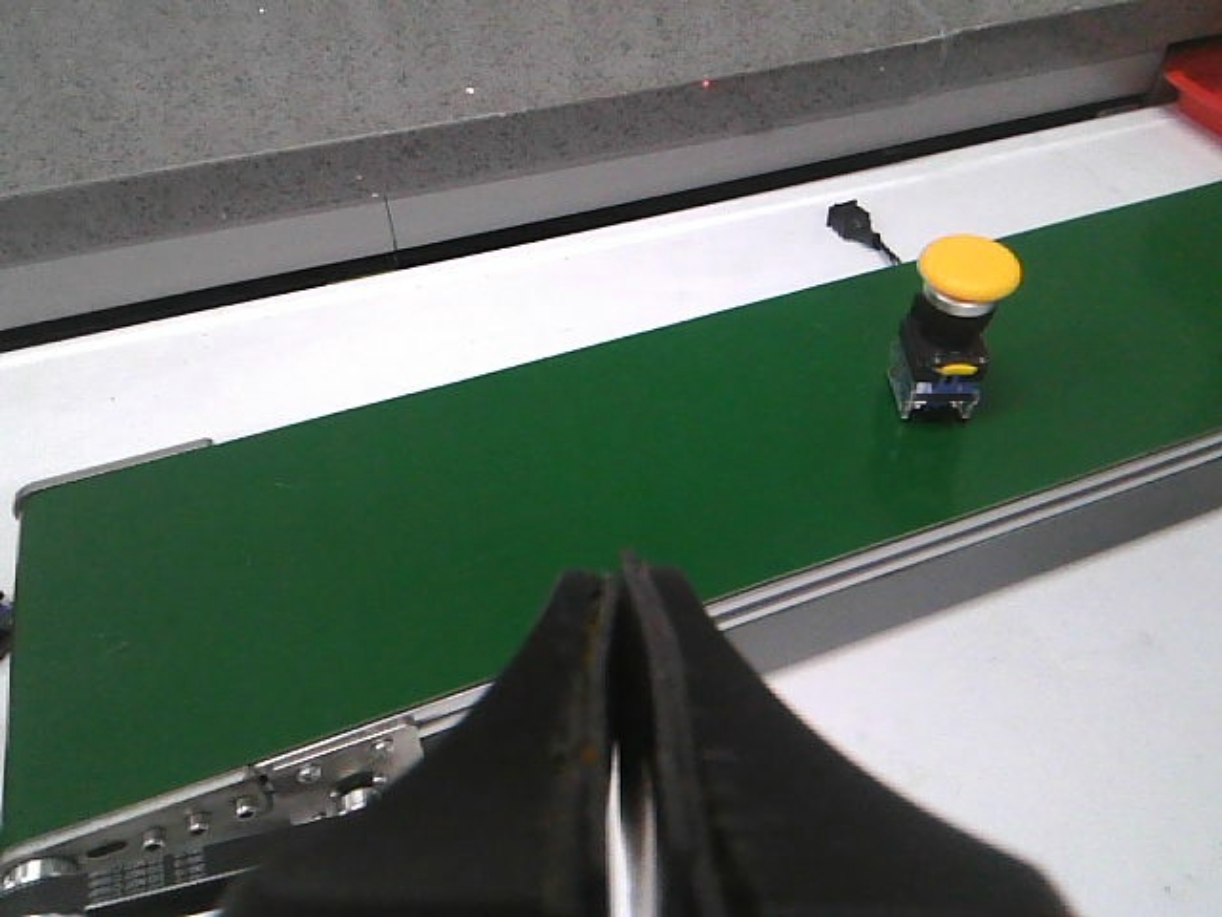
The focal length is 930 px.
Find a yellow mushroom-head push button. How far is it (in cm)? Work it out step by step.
Position in the image: (969, 272)
Opposite edges: (922, 412), (981, 237)
Apparent size = √((981 − 922)² + (412 − 237)²) = 185 px
True size ≈ 7.5 cm
Distance = focal length × true size / apparent size = 930 × 7.5 / 185 = 37.7 cm
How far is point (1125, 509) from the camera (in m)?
0.418
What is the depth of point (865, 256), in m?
0.596
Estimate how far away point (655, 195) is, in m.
0.627
